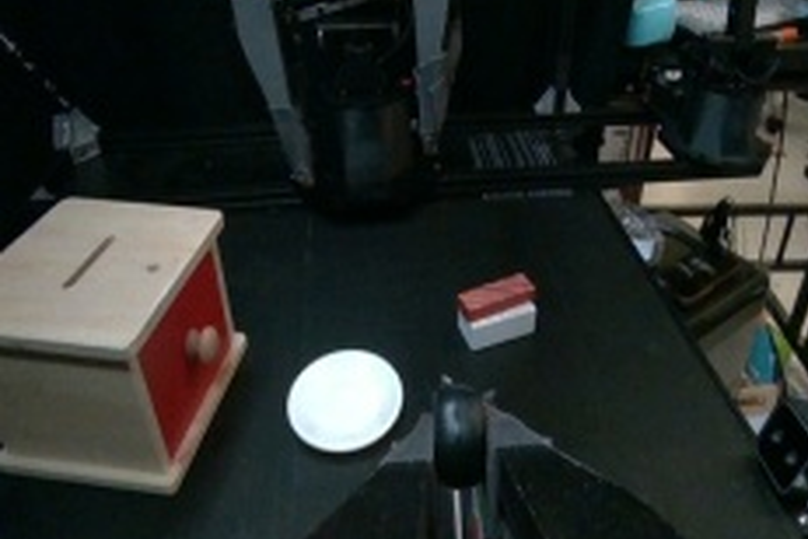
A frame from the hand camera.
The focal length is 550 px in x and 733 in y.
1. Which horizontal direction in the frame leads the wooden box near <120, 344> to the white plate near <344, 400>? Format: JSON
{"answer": "right"}
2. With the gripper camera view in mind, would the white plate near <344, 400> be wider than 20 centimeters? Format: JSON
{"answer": false}
